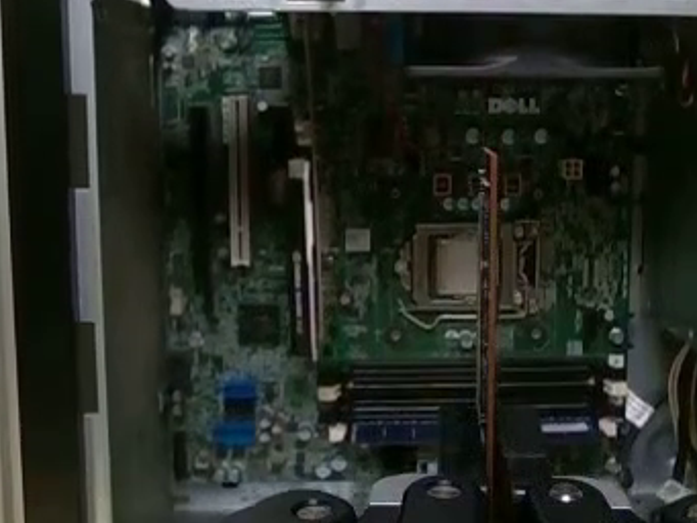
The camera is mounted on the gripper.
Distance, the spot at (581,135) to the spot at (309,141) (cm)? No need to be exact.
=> 15
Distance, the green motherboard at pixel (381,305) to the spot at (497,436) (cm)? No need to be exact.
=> 28
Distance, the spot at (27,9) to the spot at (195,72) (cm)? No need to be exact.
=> 16
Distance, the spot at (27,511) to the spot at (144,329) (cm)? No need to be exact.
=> 10
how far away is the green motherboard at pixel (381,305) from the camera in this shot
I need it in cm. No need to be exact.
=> 43
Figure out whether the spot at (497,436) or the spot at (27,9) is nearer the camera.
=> spot at (497,436)
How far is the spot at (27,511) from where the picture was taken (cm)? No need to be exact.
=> 29
